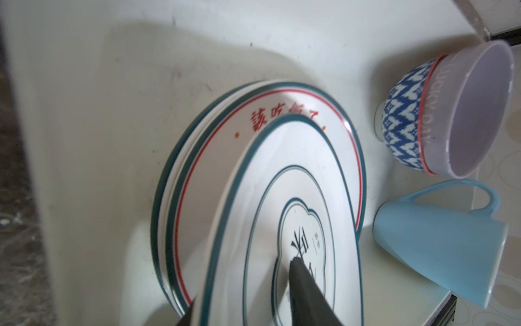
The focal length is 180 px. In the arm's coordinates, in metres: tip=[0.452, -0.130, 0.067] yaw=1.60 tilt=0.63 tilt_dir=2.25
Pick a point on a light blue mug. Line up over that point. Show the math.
Light blue mug: pixel (449, 243)
Going straight down, the gripper lands at: (256, 268)
Offset right in the picture: about 0.215 m
Offset up in the picture: about -0.036 m (as if seen from straight overhead; perspective puts the point's pixel above the landing spot)
Picture right, in the arm's axes = (cos(yaw), sin(yaw)) = (cos(1.60), sin(1.60)) = (-0.029, 1.000)
Picture up, in the arm's axes = (-sin(yaw), cos(yaw)) = (-1.000, -0.029)
Move = offset right * picture right + offset up * picture up = 0.215 * (-0.029, 1.000) + (-0.036) * (-1.000, -0.029) = (0.030, 0.216) m
Target = tip + move = (0.452, -0.130) + (0.030, 0.216) = (0.482, 0.086) m
Length of the move = sqrt(0.030^2 + 0.216^2) = 0.218 m
Lined up before moving (within 0.02 m)? 0.218 >= 0.02, so no
